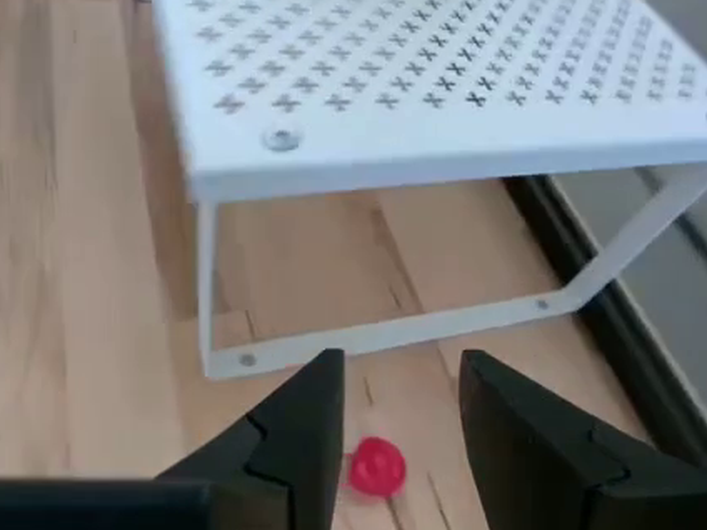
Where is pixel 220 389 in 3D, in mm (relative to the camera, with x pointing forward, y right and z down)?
(244, -60, 56)

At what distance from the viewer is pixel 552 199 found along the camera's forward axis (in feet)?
1.13

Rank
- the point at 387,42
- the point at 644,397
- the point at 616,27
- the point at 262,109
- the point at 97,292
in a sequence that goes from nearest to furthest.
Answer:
the point at 262,109
the point at 387,42
the point at 616,27
the point at 97,292
the point at 644,397

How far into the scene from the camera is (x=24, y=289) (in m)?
0.25

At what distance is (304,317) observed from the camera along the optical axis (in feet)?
0.90

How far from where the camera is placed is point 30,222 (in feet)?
0.89

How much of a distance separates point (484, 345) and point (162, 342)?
0.16 m

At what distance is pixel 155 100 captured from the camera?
34.0 cm

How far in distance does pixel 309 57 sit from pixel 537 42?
3.84 inches

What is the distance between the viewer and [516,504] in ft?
0.25

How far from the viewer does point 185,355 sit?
0.25m

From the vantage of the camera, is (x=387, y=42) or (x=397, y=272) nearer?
(x=387, y=42)

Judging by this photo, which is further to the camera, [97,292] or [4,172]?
[4,172]

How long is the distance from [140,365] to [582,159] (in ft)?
0.66

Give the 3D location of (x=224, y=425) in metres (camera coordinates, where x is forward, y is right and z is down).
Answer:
(0.235, -0.057, 0.070)

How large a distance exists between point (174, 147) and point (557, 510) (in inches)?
11.98

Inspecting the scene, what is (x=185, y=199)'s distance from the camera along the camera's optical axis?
301mm

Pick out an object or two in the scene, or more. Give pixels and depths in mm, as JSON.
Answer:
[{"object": "white perforated metal shelf", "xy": [434, 77], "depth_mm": 183}, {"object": "small plastic berry", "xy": [379, 467], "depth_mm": 228}]
